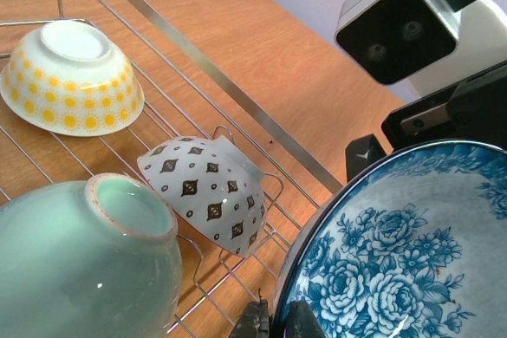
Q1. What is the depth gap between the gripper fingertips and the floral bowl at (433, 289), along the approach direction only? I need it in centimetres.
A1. 4.7 centimetres

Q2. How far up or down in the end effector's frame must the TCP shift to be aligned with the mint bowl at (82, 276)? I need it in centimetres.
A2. down by 2.7 centimetres

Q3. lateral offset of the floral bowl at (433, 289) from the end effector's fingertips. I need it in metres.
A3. right by 0.069 metres

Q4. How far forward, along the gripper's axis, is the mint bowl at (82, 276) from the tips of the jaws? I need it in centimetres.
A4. 5.1 centimetres

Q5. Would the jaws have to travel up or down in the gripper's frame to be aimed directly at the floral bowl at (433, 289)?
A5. down

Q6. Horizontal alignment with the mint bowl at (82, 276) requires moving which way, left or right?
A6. left

